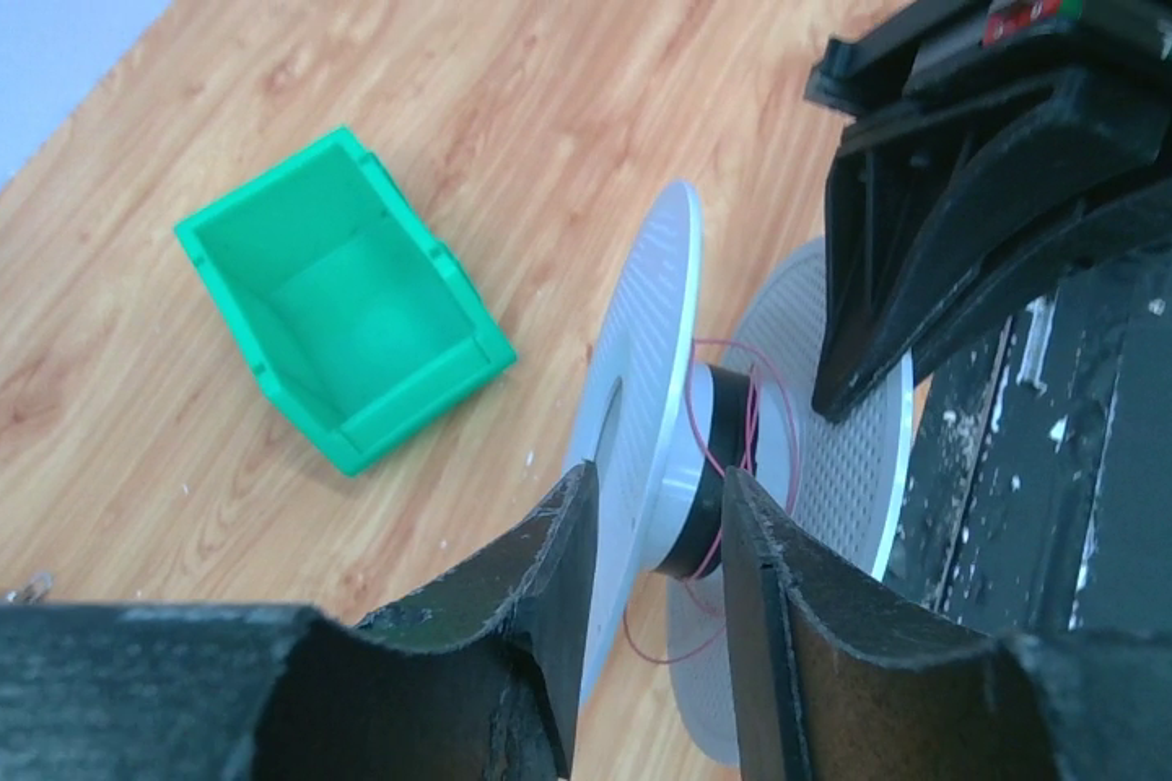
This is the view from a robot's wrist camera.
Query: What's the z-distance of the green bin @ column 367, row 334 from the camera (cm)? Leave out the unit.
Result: 46.7
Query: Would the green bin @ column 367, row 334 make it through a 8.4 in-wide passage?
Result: yes
